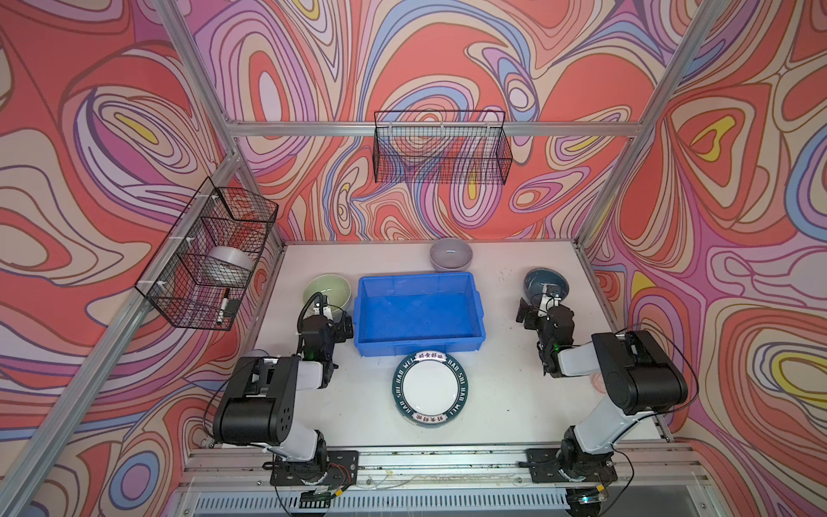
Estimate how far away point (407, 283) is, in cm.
104.9
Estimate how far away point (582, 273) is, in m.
1.162
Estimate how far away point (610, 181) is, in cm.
106.7
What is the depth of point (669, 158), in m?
0.850
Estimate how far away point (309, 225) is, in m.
1.218
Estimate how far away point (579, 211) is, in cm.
120.0
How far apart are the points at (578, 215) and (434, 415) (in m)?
0.919
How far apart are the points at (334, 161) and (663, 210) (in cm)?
97.7
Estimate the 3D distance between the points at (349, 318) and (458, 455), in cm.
44.6
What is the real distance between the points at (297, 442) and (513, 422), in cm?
54.1
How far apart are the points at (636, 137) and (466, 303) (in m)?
0.716
